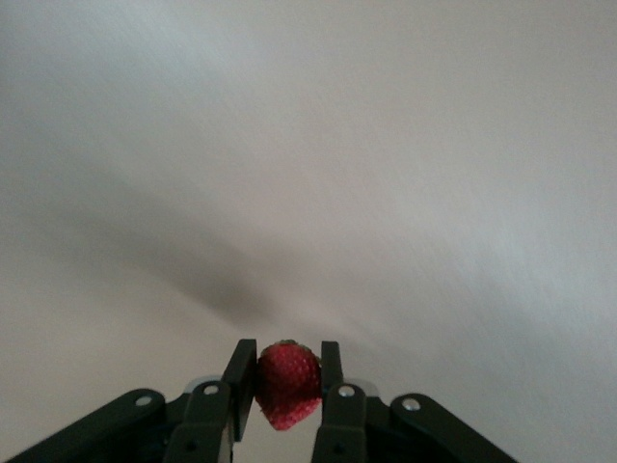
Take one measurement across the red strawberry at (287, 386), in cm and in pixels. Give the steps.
Physical size ≈ 3.3 cm
Edges: (284, 341), (291, 426)
Size in the image = √((291 - 284)² + (426 - 341)²) = 85 px
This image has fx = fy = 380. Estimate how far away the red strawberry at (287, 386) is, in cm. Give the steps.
Distance from the camera = focal length · physical size / size in the image = 380 · 3.3 / 85 = 14.8 cm
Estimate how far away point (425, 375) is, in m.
0.226
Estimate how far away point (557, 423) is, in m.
0.232
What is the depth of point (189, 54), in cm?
19.4
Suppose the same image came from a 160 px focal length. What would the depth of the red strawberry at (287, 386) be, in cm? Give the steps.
Distance from the camera = focal length · physical size / size in the image = 160 · 3.3 / 85 = 6.2 cm
